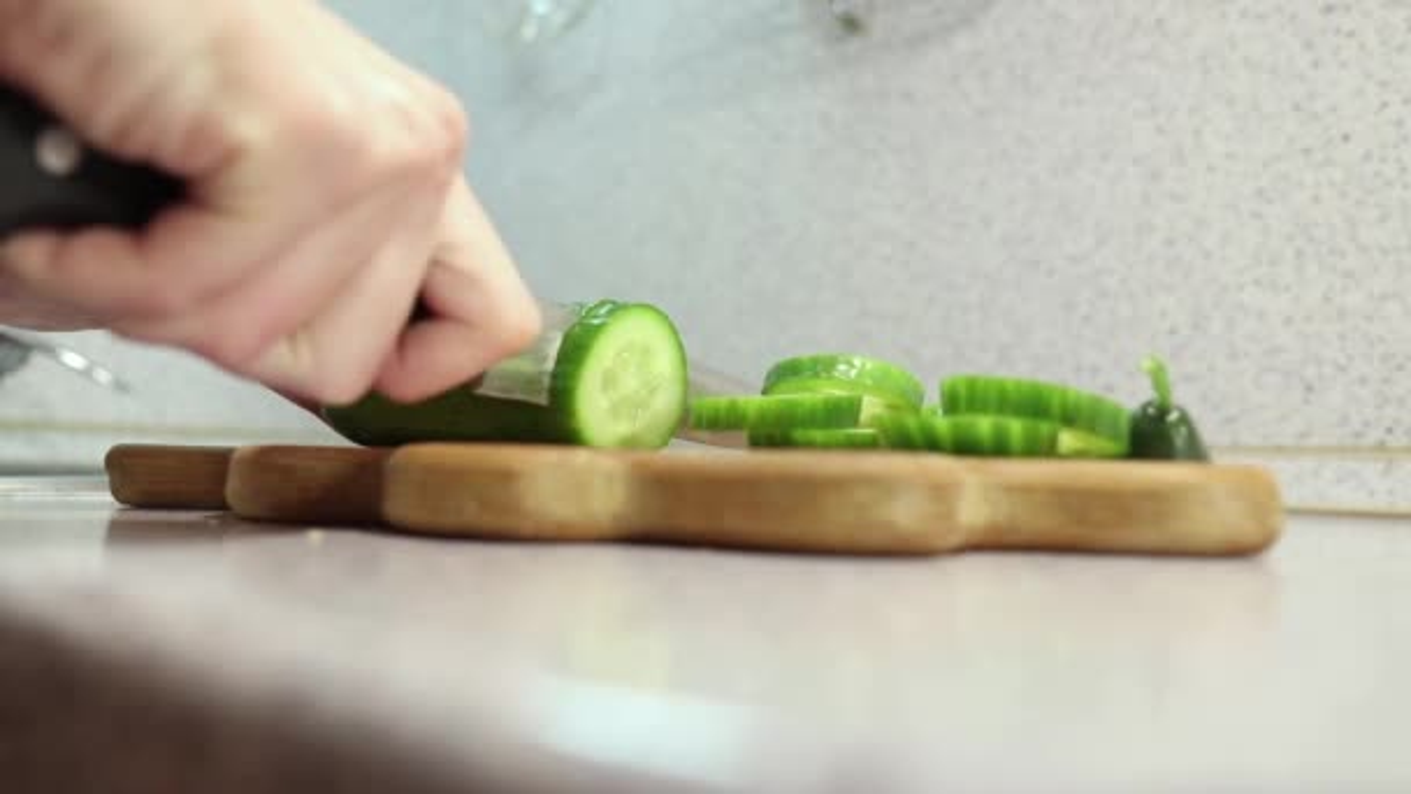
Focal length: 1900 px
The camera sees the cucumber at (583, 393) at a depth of 53.6 centimeters.
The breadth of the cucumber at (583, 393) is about 3.8 centimeters.
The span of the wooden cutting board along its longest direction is 28.9 centimeters.
